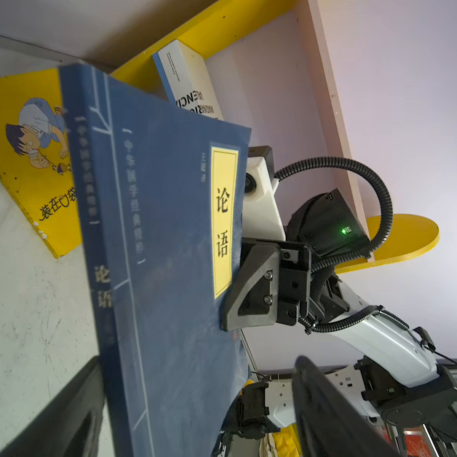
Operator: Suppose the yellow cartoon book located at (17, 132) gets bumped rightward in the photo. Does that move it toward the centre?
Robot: Yes
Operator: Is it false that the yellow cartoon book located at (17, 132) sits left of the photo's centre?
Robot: No
